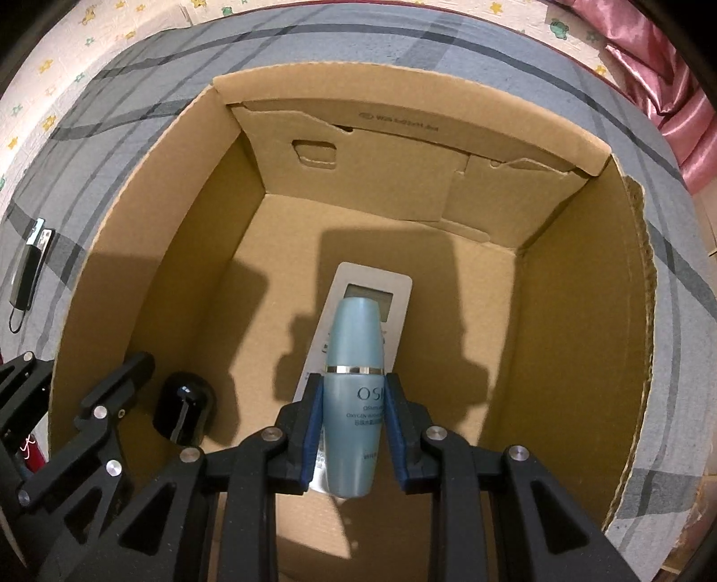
[request] In the actual world, the surface at (396, 327) is how far from the surface at (385, 161), in centimeters? Just the number.
[reply] 9.5
[request] What is the Euclidean distance between the surface at (429, 271) and the surface at (376, 245), in centimeters? Just the number.
[reply] 4.0
[request] Along the viewing direction, how far away is the surface at (396, 327), in centimeters? Just the number.
[reply] 15.1
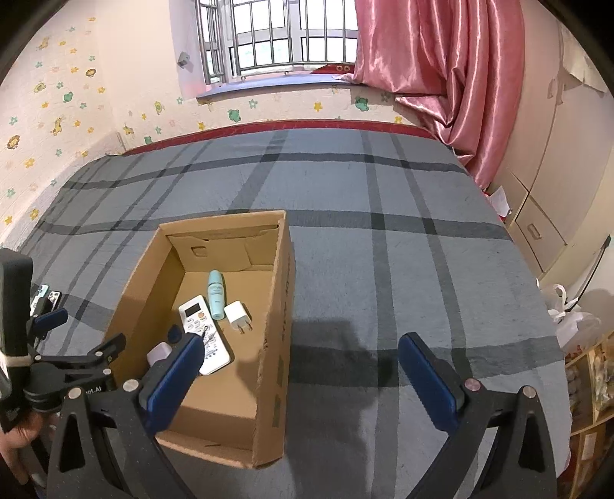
[request] In the actual world, the surface at (191, 230) is how far from the surface at (410, 173), in centimeters? Just the number.
[reply] 58.1
[request] What is the Euclidean distance between the surface at (292, 139) and the surface at (335, 365), in centimeters? Just the number.
[reply] 74.7
[request] Along the viewing direction, how far away is the surface at (224, 83), in centimeters? Just the number.
[reply] 131.9
